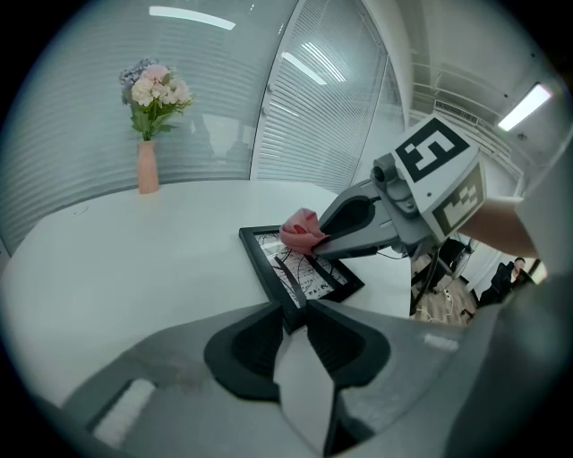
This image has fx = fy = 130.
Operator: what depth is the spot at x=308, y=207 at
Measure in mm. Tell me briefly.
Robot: About 397 mm from the camera.
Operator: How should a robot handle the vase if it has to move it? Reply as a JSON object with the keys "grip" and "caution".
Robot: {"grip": "hold it gently around the body and keep it upright", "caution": "move slowly so it does not tip over"}
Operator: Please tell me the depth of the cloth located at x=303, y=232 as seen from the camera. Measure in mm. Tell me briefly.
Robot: About 155 mm.
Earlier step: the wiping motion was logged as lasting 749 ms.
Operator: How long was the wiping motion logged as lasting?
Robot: The wiping motion was logged as lasting 749 ms.
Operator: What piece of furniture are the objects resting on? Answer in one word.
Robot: Table
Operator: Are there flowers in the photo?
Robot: Yes, there is a bunch of flowers standing on the table.
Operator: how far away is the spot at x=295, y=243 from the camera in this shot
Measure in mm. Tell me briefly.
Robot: Maybe 157 mm.
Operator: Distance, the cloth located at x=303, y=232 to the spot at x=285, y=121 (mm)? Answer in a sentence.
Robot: I'd say 575 mm.
